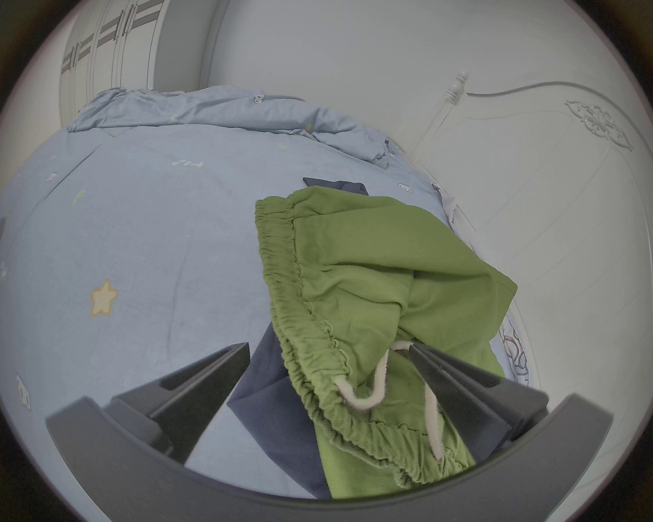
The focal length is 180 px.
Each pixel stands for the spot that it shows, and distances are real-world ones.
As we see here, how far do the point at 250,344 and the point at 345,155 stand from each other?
501 millimetres

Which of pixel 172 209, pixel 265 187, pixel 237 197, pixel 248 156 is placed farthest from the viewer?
pixel 248 156

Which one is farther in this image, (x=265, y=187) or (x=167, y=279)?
(x=265, y=187)

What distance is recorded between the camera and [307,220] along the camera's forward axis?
133 millimetres

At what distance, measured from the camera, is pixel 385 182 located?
444mm

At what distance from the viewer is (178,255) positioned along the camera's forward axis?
143mm

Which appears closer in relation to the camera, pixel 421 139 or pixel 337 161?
pixel 337 161

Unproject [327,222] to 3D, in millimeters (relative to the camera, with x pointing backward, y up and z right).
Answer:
(-133, 29, 1)

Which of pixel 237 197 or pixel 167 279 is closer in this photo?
pixel 167 279

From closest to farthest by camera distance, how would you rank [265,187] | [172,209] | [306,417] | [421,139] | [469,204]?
1. [306,417]
2. [172,209]
3. [265,187]
4. [469,204]
5. [421,139]

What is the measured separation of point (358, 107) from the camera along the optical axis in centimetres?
100.2

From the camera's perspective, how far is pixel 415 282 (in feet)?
0.40

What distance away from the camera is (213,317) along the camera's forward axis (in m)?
0.13

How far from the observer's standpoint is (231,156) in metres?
0.27

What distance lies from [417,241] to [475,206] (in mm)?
541

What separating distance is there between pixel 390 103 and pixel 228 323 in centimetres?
155.5

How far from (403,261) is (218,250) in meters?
0.17

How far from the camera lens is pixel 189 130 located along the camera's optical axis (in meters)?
0.29

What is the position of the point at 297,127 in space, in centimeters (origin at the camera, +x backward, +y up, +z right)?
(-43.6, 38.7, -8.3)

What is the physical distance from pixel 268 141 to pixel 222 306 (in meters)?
0.40

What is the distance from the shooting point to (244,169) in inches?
10.27

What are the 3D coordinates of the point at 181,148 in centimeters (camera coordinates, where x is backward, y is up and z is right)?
(-24.2, 21.6, -27.7)

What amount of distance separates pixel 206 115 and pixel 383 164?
1.726 ft
